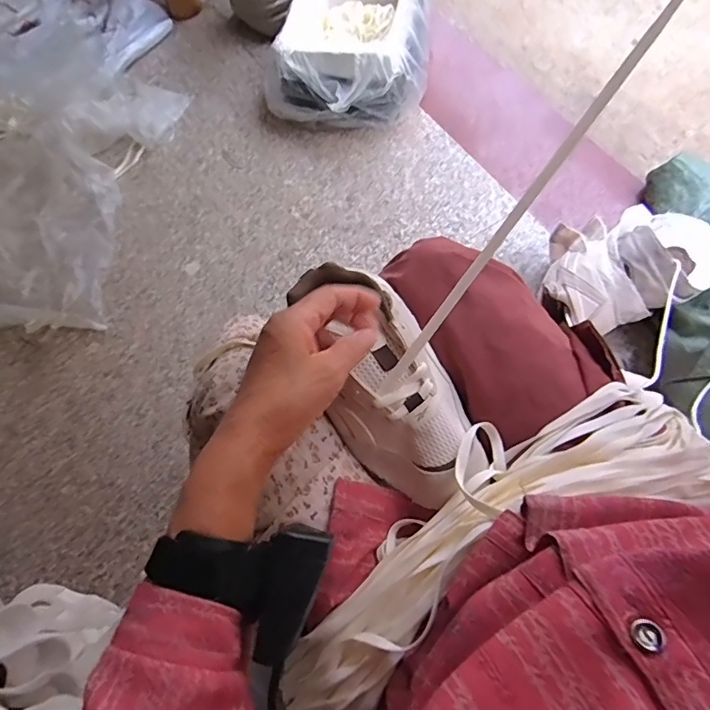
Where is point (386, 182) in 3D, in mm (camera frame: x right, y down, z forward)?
(67, -366, 1043)

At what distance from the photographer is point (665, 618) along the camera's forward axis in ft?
0.68

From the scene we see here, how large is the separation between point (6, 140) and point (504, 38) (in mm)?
1246

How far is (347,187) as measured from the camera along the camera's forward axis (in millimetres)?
1049

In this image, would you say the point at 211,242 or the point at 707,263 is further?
the point at 211,242

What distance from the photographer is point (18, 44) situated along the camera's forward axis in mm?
1273

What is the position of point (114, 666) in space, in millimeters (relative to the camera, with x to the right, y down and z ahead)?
(-113, 146, 229)

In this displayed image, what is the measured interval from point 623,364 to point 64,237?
1127 mm

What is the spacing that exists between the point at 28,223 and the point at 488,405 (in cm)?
112.6

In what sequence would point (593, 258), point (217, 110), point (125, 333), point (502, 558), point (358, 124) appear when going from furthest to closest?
1. point (217, 110)
2. point (358, 124)
3. point (125, 333)
4. point (593, 258)
5. point (502, 558)

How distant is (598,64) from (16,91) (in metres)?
1.44

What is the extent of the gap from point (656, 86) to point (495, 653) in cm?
137.8

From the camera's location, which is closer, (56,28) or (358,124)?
(358,124)

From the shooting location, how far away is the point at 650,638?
20.4 centimetres

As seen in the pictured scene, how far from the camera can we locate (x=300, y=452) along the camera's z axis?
1.295 ft

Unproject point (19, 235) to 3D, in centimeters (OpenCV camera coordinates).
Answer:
(-73.9, -26.2, 107.1)

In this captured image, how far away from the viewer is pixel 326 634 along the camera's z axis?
1.148 feet

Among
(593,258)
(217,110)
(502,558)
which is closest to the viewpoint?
(502,558)

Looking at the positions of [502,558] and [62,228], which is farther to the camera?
[62,228]

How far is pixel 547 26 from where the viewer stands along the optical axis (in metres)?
1.26

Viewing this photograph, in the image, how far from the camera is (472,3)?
1322 mm

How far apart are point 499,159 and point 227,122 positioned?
0.64 meters

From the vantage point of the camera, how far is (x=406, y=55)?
3.269 feet
